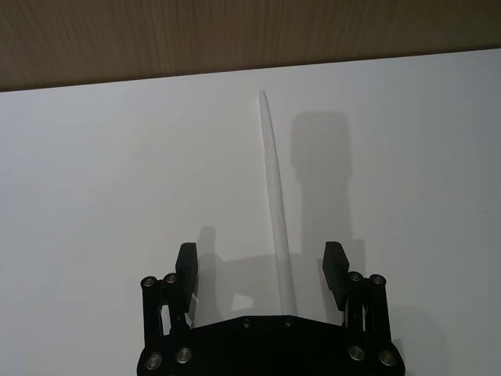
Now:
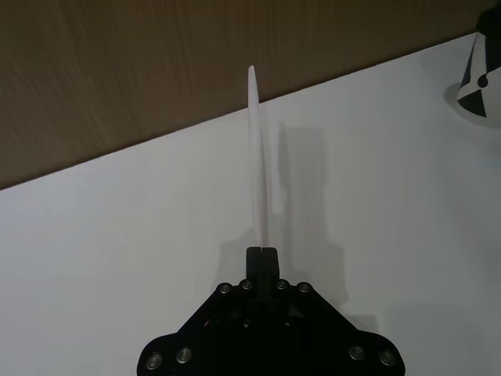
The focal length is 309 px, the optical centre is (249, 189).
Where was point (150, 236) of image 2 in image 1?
[194, 169]
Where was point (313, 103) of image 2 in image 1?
[385, 75]
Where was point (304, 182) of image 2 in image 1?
[365, 153]
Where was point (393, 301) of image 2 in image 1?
[450, 296]
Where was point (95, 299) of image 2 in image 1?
[127, 218]
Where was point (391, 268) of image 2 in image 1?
[451, 262]
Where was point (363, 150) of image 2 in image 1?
[434, 135]
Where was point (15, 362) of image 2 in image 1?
[38, 260]
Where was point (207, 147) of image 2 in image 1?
[265, 94]
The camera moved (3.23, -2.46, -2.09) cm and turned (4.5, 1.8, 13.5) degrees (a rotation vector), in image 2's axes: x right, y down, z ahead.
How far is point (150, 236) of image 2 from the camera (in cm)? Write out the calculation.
Same point in image 1: (194, 169)
Lens distortion: small
Without the rotation = (194, 169) rotated by (-4.5, -1.8, -13.5) degrees = (184, 208)
Parallax in x = 184 - 150 = 34 px
Pixels from centre = 184 - 249 = -65 px
Depth = (focal length · move right - pixels from centre · move ahead) / parallax = (309 · 3.23 - (-65) · (-2.09)) / 34 = (998.07 - 135.85) / 34 = 862.22 / 34 = 25.4 cm
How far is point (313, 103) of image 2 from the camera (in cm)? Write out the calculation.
Same point in image 1: (385, 75)
Lens distortion: small
Without the rotation = (385, 75) rotated by (-4.5, -1.8, -13.5) degrees = (344, 77)
Parallax in x = 344 - 313 = 31 px
Pixels from centre = 344 - 249 = 95 px
Depth = (focal length · move right - pixels from centre · move ahead) / parallax = (309 · 3.23 - 95 · (-2.09)) / 31 = (998.07 - (-198.55)) / 31 = 1196.62 / 31 = 38.6 cm
